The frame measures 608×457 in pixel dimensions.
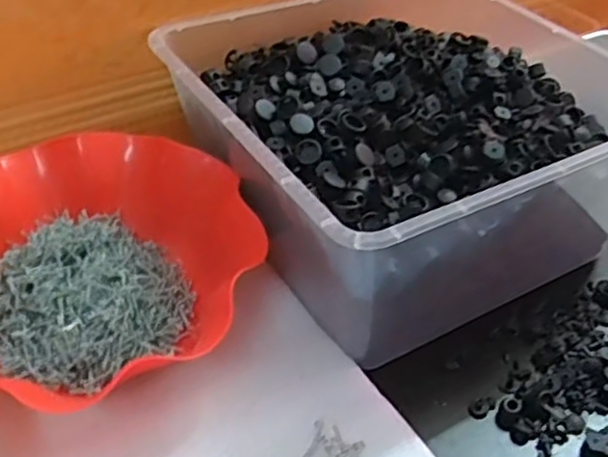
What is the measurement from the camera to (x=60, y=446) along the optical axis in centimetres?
42.2

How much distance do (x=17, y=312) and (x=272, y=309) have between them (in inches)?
6.51

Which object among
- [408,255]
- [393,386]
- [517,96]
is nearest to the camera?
[408,255]

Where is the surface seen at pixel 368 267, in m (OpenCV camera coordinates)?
(0.037, 0.022, 0.390)

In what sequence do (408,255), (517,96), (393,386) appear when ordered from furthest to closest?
(517,96), (393,386), (408,255)

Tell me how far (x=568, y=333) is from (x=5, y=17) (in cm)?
44.7

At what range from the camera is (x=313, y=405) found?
0.430 meters

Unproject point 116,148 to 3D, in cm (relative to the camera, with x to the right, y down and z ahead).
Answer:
(-13.8, -5.8, 53.7)

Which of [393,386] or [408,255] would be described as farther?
[393,386]

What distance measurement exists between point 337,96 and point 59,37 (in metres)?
0.205

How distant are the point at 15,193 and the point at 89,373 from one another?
0.161m

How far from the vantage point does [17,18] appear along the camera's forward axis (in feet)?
1.648

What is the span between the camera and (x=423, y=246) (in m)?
0.403

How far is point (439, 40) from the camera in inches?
21.50

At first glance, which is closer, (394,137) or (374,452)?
(374,452)

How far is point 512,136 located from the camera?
1.492ft

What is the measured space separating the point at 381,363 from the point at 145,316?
157mm

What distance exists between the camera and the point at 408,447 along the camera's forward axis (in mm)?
407

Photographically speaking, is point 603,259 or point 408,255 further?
point 603,259

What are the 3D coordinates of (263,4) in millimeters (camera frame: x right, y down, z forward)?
(-33, -189, 604)

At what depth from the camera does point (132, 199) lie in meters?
0.538

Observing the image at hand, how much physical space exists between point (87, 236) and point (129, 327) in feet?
0.281

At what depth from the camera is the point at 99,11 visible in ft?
1.745
